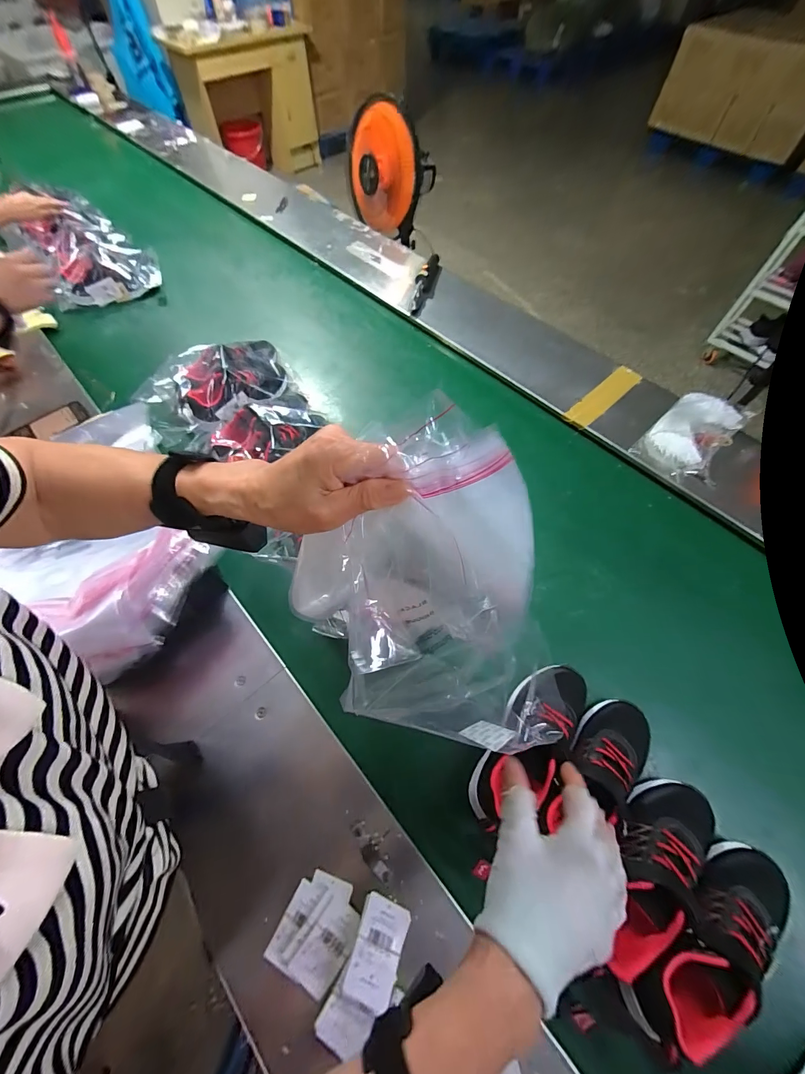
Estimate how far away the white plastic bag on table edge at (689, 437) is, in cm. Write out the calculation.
Endpoints: (717, 397), (662, 474)
Physical span ≈ 20.3 cm
Span in the image = √((717 − 662)² + (474 − 397)²) = 95 px
Focal length ≈ 370 px
Distance from the camera = focal length × physical span ÷ span in the image = 370 × 20.3 ÷ 95 = 79.1 cm
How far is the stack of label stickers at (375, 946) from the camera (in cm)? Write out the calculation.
Endpoints: (391, 900), (362, 1005)
Physical span ≈ 12.3 cm
Span in the image = √((391 − 362)² + (1005 − 900)²) = 109 px
Distance from the camera = focal length × physical span ÷ span in the image = 370 × 12.3 ÷ 109 = 41.8 cm
